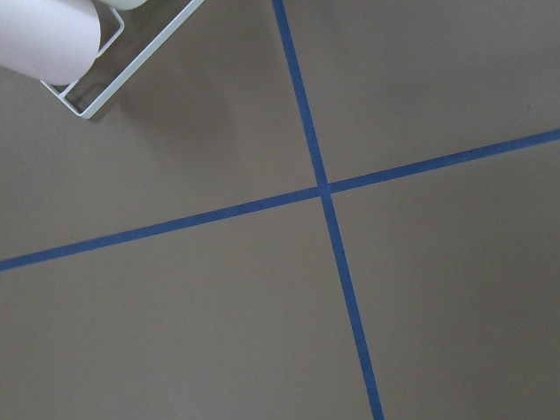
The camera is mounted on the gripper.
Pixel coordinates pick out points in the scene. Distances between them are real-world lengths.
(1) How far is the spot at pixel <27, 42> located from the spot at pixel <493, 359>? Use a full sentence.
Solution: The direct distance between the spot at pixel <27, 42> and the spot at pixel <493, 359> works out to 460 mm.
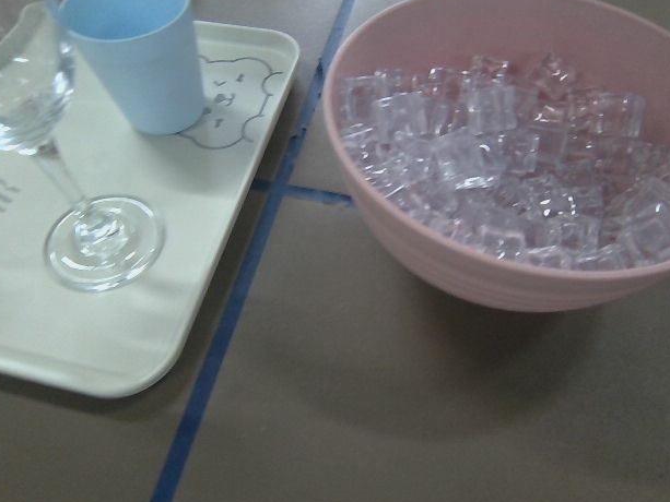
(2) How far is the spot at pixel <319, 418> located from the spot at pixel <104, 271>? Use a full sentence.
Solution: The direct distance between the spot at pixel <319, 418> and the spot at pixel <104, 271> works out to 152 mm.
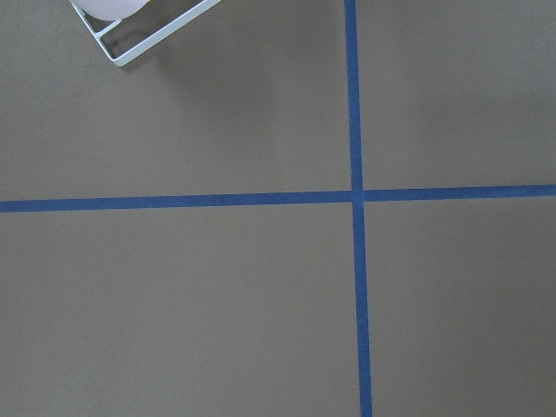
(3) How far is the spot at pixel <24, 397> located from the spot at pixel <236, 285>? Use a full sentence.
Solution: The direct distance between the spot at pixel <24, 397> and the spot at pixel <236, 285> works out to 209 mm.
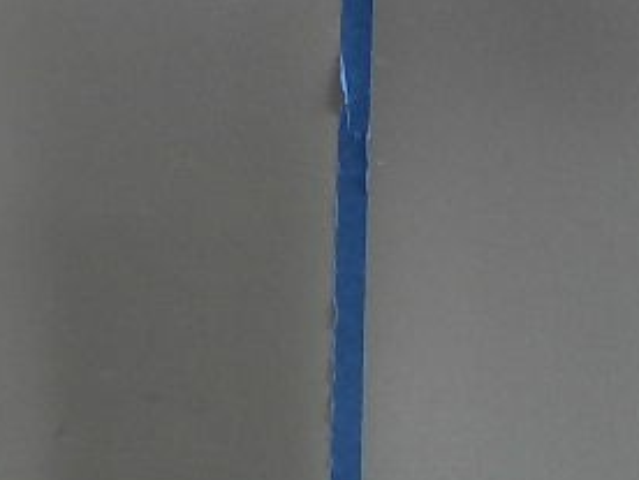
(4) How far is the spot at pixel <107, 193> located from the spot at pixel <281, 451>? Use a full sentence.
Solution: The direct distance between the spot at pixel <107, 193> and the spot at pixel <281, 451> works out to 98 mm.
